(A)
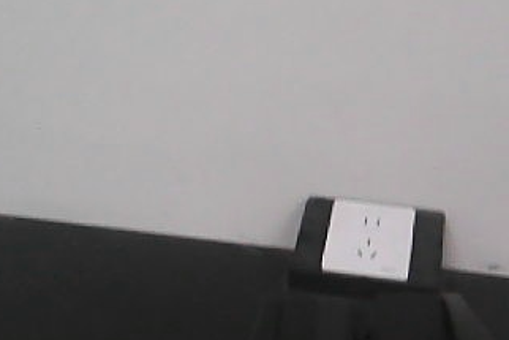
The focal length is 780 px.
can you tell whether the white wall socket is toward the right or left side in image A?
Right.

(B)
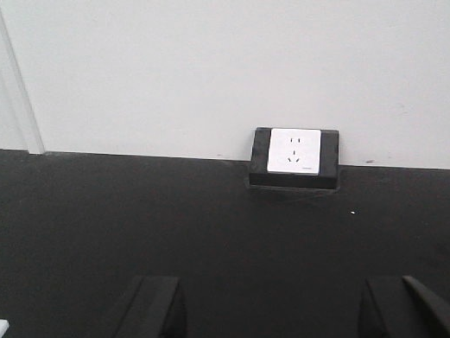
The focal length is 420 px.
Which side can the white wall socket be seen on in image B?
Right.

